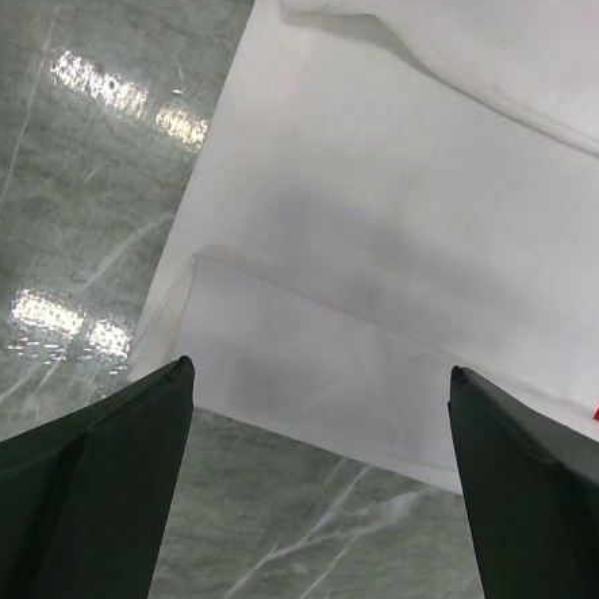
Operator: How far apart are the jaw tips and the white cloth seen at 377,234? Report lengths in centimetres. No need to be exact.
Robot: 9cm.
